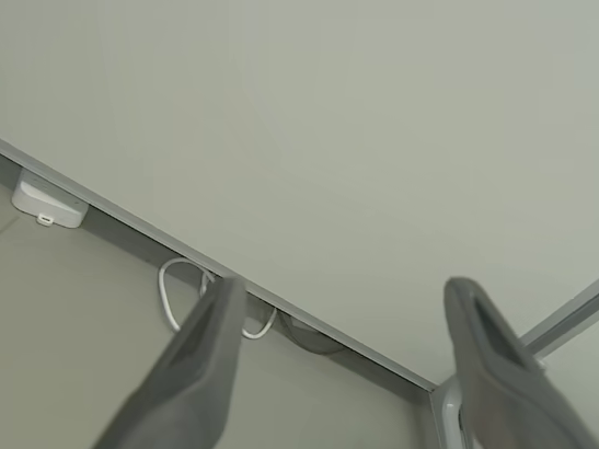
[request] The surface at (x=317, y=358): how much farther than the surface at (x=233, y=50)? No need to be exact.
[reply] 11 in.
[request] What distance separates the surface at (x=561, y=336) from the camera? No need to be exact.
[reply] 34 in.
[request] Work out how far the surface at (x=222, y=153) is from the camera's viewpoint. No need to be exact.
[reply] 29 in.
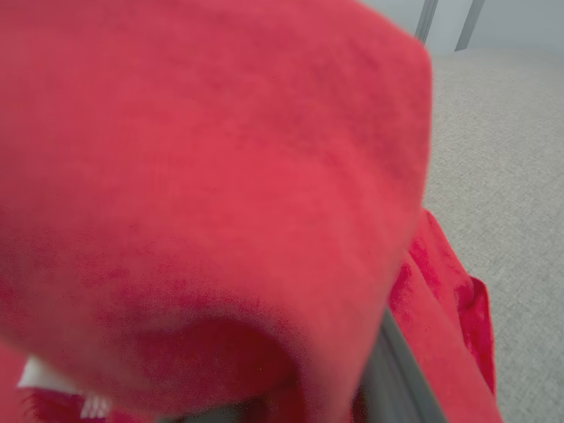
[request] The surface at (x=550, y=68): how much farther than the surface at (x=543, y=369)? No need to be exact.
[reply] 15 in.
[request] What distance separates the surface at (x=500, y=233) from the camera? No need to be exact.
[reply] 9 in.
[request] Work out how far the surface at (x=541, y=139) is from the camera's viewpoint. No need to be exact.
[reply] 13 in.
